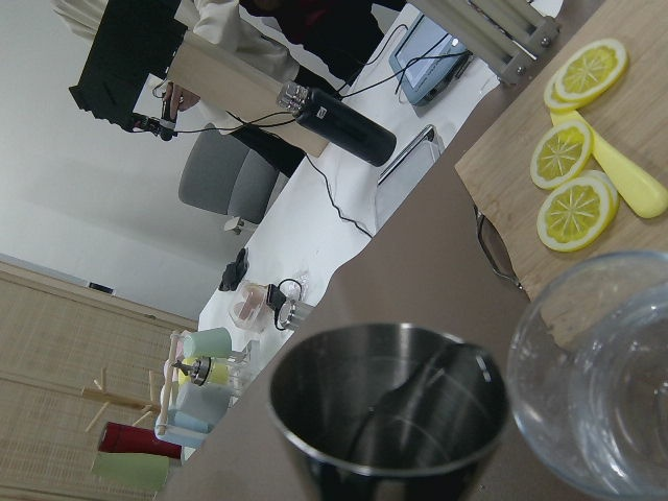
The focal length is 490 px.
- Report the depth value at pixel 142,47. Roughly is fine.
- about 40 in
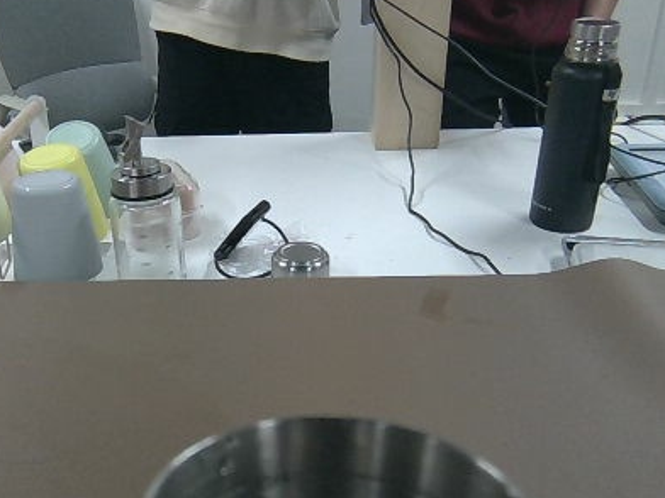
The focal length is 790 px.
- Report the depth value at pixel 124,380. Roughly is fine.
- about 19 in
